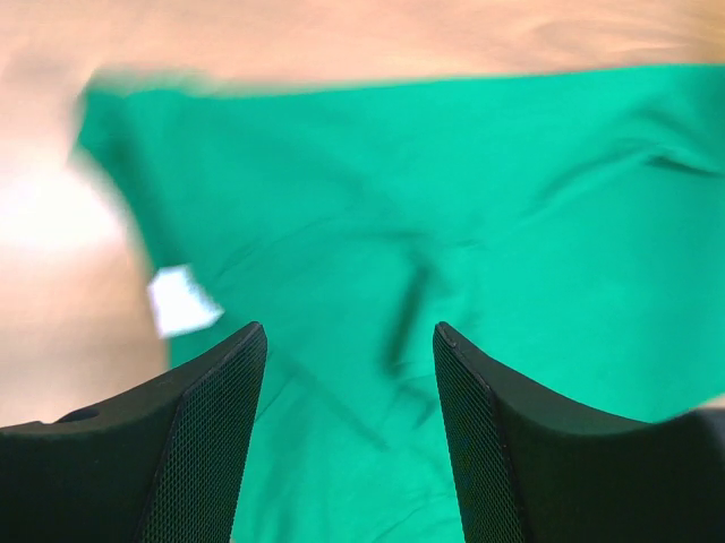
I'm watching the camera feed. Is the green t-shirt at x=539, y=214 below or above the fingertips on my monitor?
Above.
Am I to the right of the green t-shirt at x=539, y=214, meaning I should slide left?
No.
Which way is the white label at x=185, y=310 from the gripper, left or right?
Left.
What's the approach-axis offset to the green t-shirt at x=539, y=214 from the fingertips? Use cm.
18.1 cm.
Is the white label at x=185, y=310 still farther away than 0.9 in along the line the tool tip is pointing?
Yes.
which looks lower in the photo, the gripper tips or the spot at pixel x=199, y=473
The spot at pixel x=199, y=473.
